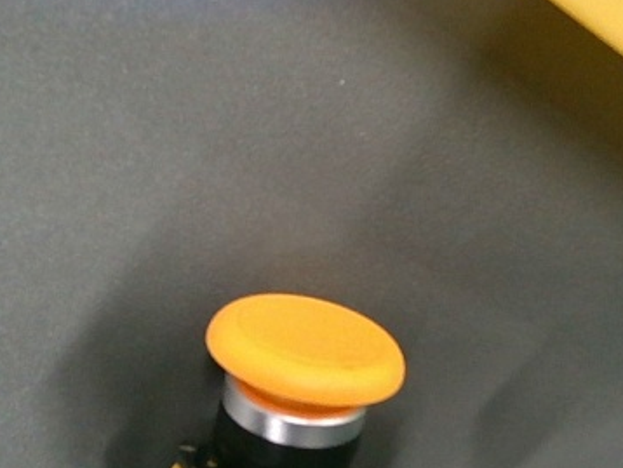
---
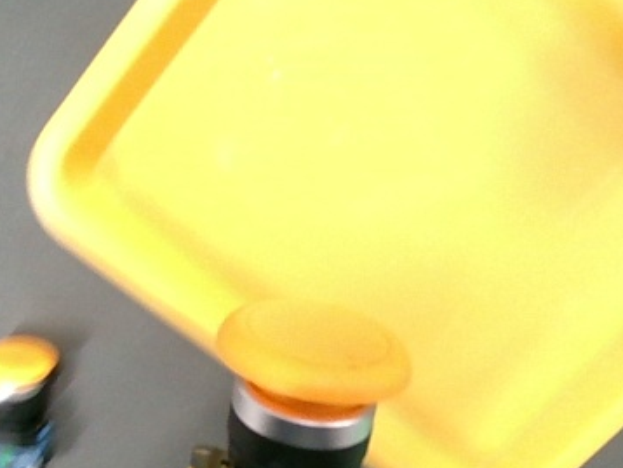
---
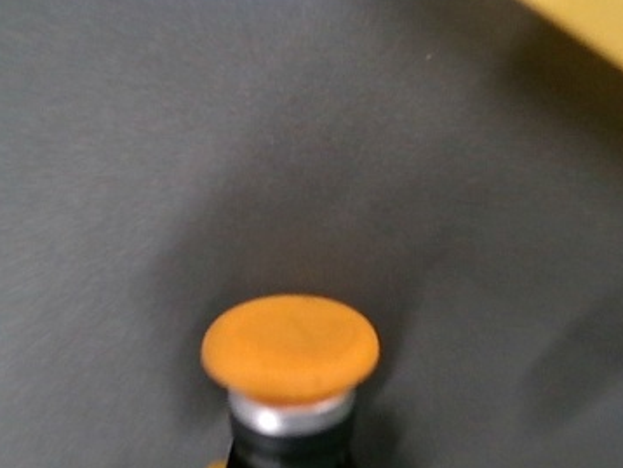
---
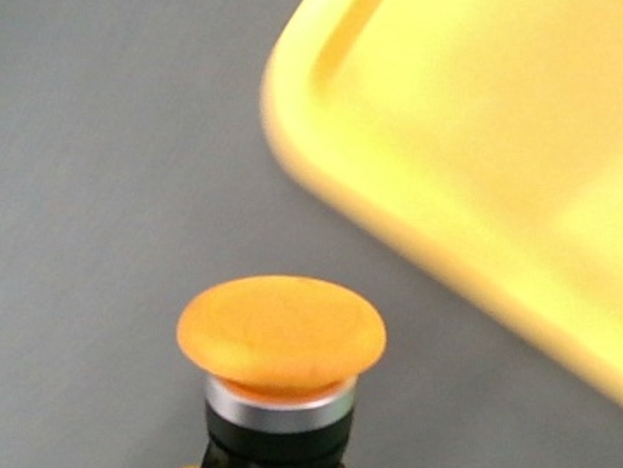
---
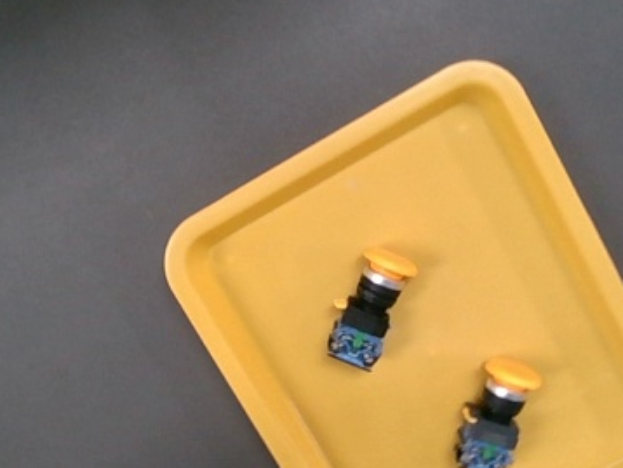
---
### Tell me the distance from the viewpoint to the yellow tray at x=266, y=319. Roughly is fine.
Approximately 49 cm

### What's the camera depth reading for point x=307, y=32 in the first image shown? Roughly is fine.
Approximately 14 cm

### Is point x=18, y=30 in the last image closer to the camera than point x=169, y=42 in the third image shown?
Nope

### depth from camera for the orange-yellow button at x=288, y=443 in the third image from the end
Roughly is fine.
Approximately 14 cm

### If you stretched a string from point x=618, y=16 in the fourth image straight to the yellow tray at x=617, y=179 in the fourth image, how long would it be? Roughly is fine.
Approximately 6 cm

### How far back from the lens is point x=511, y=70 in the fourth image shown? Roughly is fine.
Approximately 27 cm

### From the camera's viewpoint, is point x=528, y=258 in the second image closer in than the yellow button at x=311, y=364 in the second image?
Nope

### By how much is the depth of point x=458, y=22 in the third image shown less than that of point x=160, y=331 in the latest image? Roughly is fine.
34 cm

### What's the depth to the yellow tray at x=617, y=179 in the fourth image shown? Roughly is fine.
Approximately 28 cm

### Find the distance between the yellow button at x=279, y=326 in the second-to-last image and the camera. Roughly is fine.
Approximately 12 cm

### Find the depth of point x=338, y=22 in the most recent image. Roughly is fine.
Approximately 46 cm

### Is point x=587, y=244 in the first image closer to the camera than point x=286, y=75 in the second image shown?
Yep

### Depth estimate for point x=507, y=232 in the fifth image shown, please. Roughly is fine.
Approximately 47 cm

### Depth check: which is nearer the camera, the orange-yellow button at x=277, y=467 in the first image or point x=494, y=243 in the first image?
The orange-yellow button at x=277, y=467 in the first image

